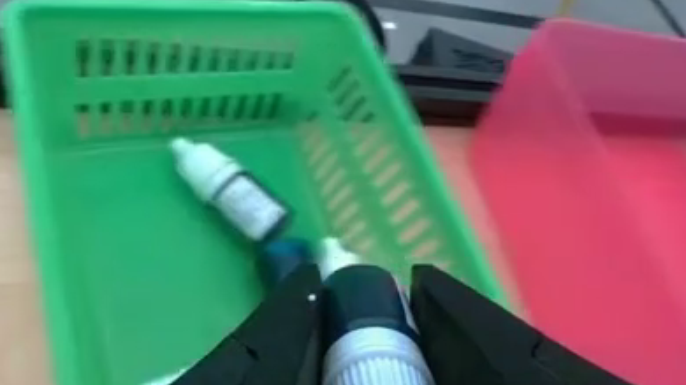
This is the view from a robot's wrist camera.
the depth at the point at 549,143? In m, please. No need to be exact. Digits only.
0.22
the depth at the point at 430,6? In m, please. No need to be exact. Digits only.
1.88
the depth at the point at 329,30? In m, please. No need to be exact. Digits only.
0.20
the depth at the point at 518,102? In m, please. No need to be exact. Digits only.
0.24
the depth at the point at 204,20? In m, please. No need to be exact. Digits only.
0.18
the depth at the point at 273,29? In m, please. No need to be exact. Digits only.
0.19
